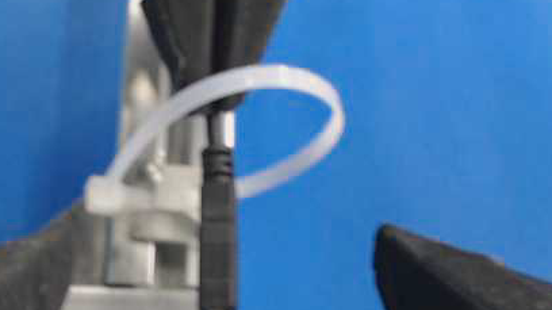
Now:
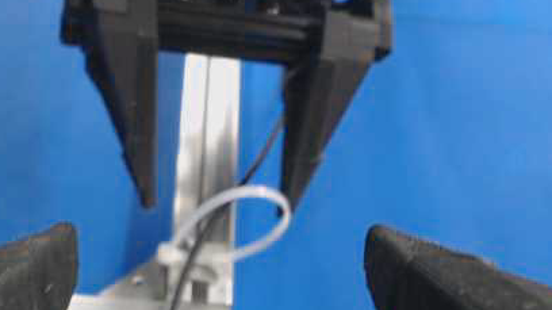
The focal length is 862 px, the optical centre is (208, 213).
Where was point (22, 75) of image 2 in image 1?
out of view
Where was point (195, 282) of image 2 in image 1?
[161, 244]
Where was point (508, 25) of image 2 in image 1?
out of view
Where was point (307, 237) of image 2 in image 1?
[365, 131]
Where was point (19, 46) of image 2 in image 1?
out of view
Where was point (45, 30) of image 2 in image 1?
out of view
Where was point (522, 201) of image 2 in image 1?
out of view
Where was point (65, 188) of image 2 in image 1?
out of view
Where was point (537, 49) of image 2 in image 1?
out of view
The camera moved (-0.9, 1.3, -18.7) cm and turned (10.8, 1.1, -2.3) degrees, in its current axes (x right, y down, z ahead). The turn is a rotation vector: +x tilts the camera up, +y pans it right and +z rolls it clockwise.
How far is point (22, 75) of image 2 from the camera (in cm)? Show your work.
In image 1: out of view, so can't triangulate
Depth ≈ 49.2 cm
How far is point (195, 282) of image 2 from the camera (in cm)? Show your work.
In image 1: (161, 244)
Lens distortion: small
Without the rotation = (161, 244) rotated by (-10.8, -1.1, 2.3) degrees = (138, 408)
Parallax in y = 408 - 282 = 126 px
Pixels from centre = 408 - 213 = 195 px
Depth = (focal length × move down - pixels from centre × move ahead) / parallax = (862 × 1.3 - 195 × (-18.7)) / 126 = (1120.6 - (-3646.5)) / 126 = 4767.1 / 126 = 37.8 cm
